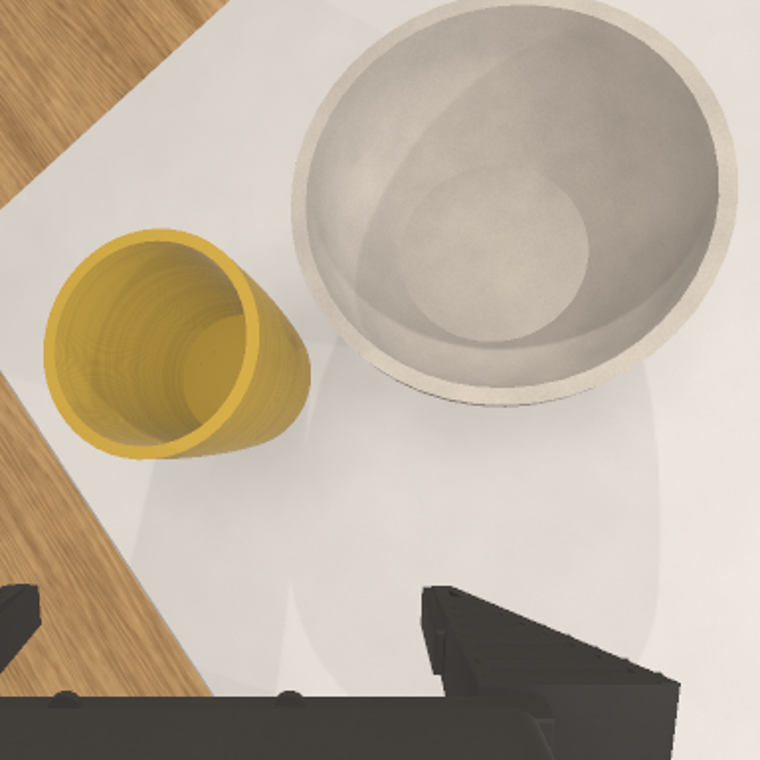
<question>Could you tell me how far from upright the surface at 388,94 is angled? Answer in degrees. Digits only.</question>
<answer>10</answer>
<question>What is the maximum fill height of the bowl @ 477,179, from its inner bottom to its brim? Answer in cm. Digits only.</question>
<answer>5.7</answer>
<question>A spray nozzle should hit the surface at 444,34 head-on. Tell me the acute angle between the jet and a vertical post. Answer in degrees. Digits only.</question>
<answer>88</answer>
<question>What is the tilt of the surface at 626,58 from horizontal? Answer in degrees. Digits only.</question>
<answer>86</answer>
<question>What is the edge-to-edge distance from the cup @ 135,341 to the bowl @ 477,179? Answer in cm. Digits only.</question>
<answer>1.4</answer>
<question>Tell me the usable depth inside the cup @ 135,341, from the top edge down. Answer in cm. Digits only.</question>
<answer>7.7</answer>
